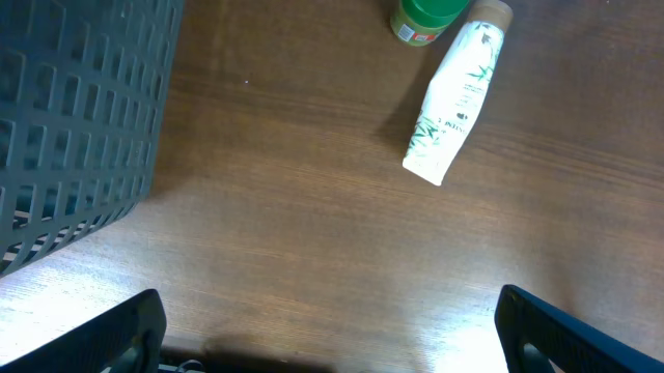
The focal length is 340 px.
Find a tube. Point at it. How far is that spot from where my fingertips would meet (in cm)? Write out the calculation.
Where the fingertips would meet: pixel (330, 306), depth ≈ 9.5 cm
Tube: pixel (458, 89), depth ≈ 38.9 cm
Forward = object depth − fingertip depth = 38.9 − 9.5 = 29.4 cm
Right of the fingertips ≈ 14.5 cm
Down from the fingertips ≈ -14.7 cm
Straight-line distance = √(forward² + right² + down²) = √(29.4² + 14.5² + (-14.7)²) = 35.9 cm
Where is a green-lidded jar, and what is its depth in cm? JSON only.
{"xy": [422, 17], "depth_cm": 34.4}
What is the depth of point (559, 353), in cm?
7.0
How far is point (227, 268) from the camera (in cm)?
42.3
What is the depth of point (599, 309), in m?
0.444
